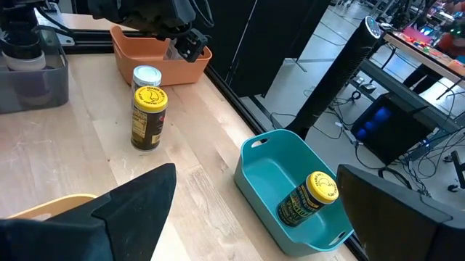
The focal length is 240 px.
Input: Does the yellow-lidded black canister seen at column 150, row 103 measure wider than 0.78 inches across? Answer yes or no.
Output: yes
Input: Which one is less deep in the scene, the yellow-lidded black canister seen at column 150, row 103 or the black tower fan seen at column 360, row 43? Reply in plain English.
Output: The yellow-lidded black canister is closer to the camera.
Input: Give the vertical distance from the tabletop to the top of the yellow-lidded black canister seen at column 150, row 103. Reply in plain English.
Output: It reaches 4.2 inches.
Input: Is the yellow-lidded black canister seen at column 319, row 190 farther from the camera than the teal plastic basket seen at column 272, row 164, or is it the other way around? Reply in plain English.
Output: It would be the teal plastic basket.
